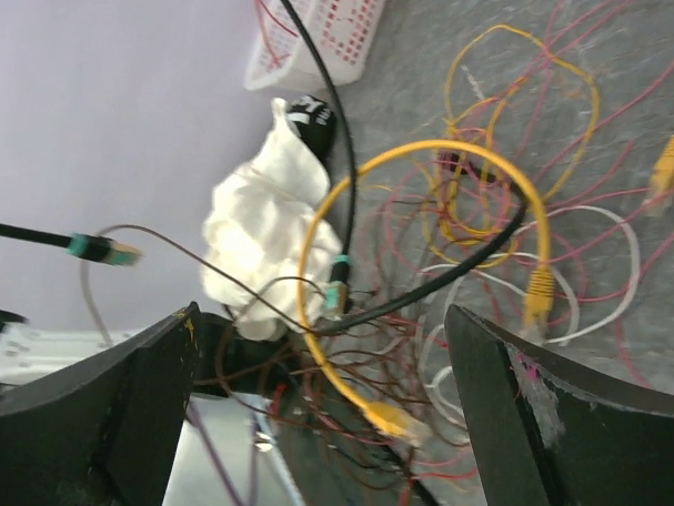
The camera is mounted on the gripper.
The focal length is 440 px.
the point at column 454, row 425 further than 0.17 meters from cam
A: Yes B: No
A

camera to the point at column 392, row 230 distance pls
A: 0.431 meters B: 0.271 meters C: 0.170 meters
A

Say which is more distant from the camera: the point at column 360, row 85 or the point at column 143, row 286.
A: the point at column 360, row 85 B: the point at column 143, row 286
B

Is the point at column 564, row 402 more remote from the camera than the point at column 481, row 215?
A: No B: Yes
A

At what distance from the camera does the point at column 472, row 461 appear?
A: 0.288 meters B: 0.569 meters C: 0.146 meters
A

I'd like to know the distance between the point at column 472, row 461 and the point at column 392, row 230.
A: 0.352 meters B: 0.219 meters
B

